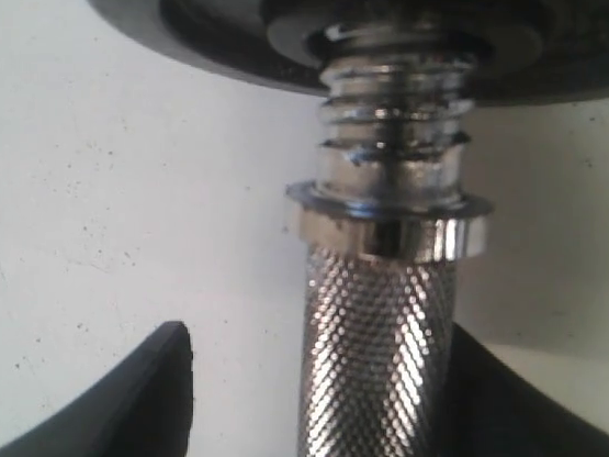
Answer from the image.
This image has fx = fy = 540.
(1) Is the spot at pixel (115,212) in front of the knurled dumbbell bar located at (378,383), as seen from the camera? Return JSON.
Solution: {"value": false}
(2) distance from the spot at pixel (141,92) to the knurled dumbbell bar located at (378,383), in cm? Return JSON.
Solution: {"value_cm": 11.5}
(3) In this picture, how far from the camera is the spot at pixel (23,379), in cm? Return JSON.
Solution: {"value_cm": 19.6}
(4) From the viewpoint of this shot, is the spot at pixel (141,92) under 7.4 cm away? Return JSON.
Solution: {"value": false}
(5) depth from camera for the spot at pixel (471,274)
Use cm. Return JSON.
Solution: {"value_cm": 13.8}
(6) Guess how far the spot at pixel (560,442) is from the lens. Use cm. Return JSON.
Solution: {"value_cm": 7.3}
